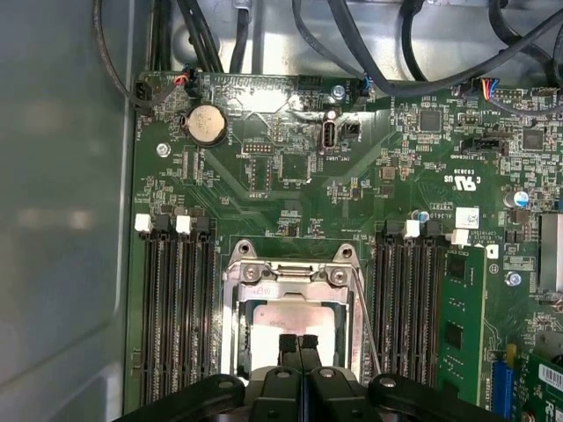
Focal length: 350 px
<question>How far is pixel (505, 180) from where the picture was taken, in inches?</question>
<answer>around 7.5 in</answer>
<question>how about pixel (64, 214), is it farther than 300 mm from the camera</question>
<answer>no</answer>
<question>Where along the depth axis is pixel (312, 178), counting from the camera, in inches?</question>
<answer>around 7.5 in</answer>
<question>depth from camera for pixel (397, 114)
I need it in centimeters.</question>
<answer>around 19.2 cm</answer>
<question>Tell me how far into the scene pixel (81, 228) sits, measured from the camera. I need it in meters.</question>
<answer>around 0.147 m</answer>
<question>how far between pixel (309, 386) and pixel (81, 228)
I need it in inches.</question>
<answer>around 4.4 in</answer>
